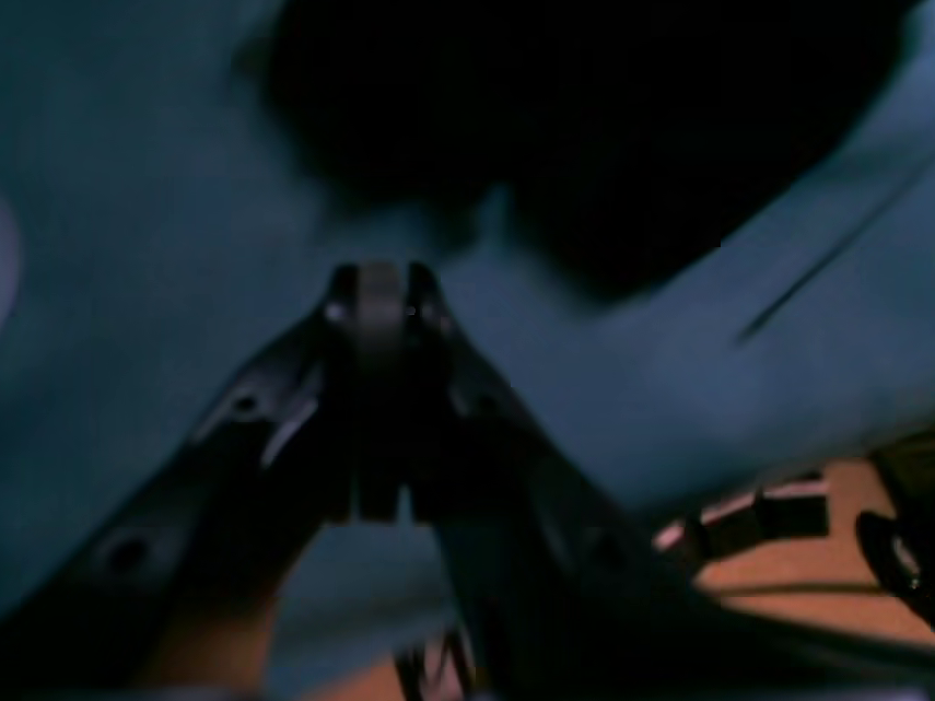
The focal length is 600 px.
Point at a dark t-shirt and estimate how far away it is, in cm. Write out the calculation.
Pixel: (600, 109)
Edges: (295, 135), (844, 135)
Apparent size = 844 − 295 = 549 px
Physical size ≈ 26.7 cm
Depth = focal length × physical size ÷ apparent size = 600 × 26.7 ÷ 549 = 29.2 cm
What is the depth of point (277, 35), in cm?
27.3
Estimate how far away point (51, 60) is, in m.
0.26
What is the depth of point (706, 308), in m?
0.26
